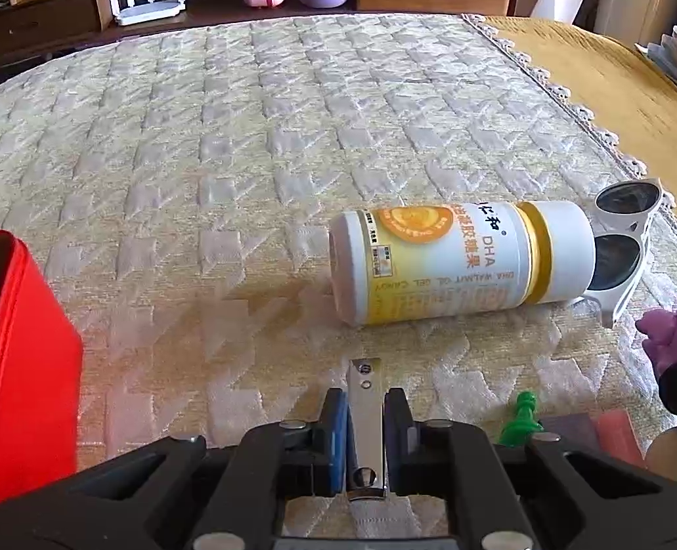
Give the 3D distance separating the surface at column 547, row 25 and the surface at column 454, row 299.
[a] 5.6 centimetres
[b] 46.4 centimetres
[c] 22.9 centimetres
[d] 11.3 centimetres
b
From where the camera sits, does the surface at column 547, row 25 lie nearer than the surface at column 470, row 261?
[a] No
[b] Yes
a
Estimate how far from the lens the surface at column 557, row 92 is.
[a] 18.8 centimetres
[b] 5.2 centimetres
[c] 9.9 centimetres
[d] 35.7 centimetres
d
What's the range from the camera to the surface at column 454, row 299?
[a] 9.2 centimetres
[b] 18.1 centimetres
b
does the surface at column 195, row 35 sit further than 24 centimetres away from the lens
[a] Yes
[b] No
a
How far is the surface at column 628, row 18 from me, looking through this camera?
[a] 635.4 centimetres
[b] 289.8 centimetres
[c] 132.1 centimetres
c
